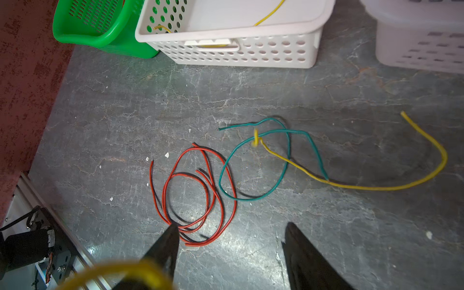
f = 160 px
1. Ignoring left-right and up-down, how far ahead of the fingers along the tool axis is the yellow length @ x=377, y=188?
~0.067 m.
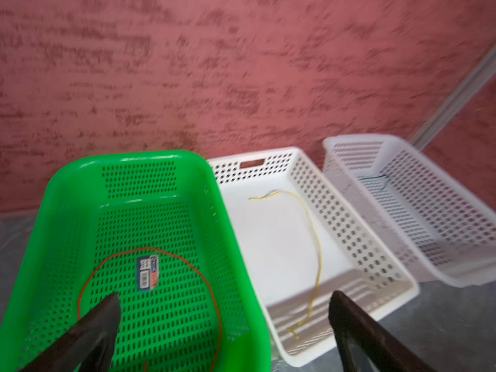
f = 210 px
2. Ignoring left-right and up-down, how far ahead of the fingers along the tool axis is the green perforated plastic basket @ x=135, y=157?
~0.312 m.
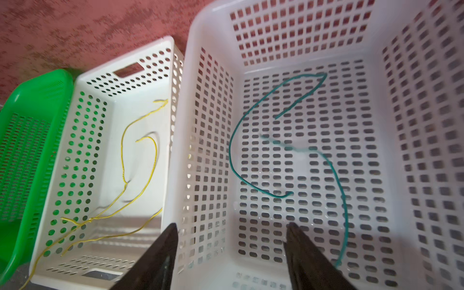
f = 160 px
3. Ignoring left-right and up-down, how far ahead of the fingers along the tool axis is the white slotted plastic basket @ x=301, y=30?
~0.198 m.
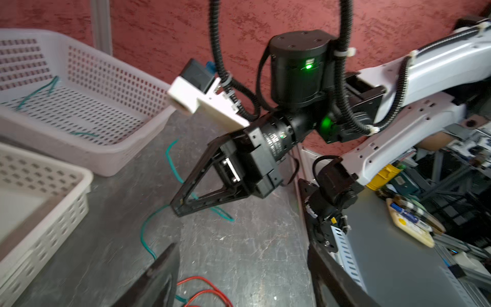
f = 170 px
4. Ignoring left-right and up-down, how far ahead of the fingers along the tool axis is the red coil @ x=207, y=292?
~0.080 m.
